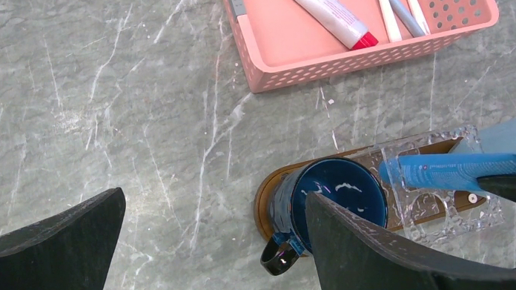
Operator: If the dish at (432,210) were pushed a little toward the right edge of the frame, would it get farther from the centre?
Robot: yes
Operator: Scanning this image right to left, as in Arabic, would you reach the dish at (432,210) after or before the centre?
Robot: before
